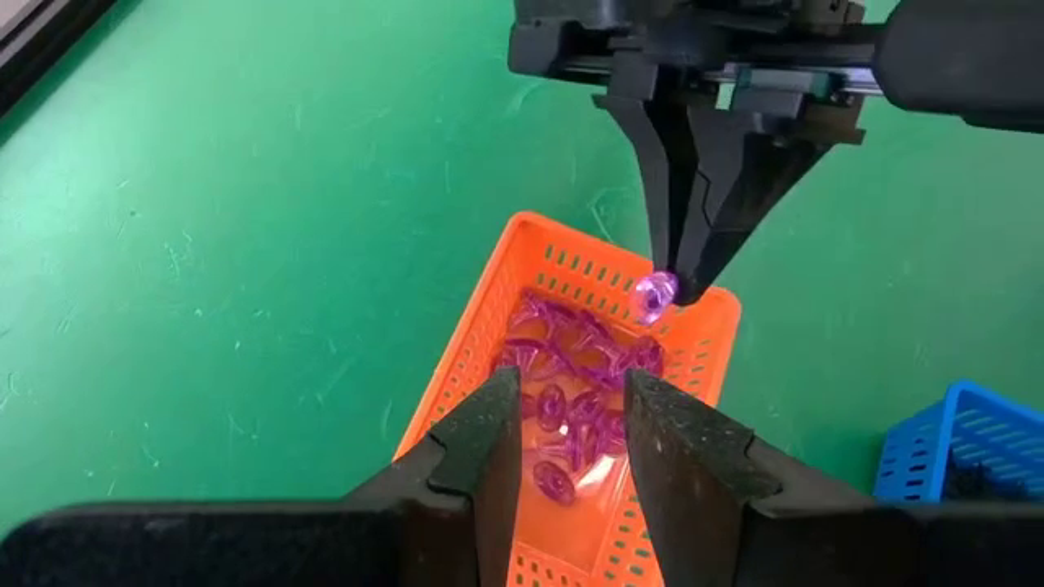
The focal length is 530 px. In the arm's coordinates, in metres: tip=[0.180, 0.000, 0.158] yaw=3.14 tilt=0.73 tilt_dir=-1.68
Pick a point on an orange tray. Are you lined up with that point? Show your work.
Orange tray: pixel (548, 260)
Going straight down, the gripper lands at: (516, 459)
Offset right in the picture ≈ 0.013 m
Offset up in the picture ≈ 0.092 m
Picture right, in the arm's axes = (cos(yaw), sin(yaw)) = (cos(3.14), sin(3.14)) = (-1.000, 0.002)
Picture up, in the arm's axes = (-sin(yaw), cos(yaw)) = (-0.002, -1.000)
Move = offset right · picture right + offset up · picture up = 0.013 · (-1.000, 0.002) + 0.092 · (-0.002, -1.000) = (-0.013, -0.092) m
Target = tip + move = (0.180, 0.000) + (-0.013, -0.092) = (0.167, -0.092) m
Distance to move = √((-0.013)² + (-0.092)²) = 0.093 m
Lined up (within 0.02 m)? 0.093 ≥ 0.02, so no
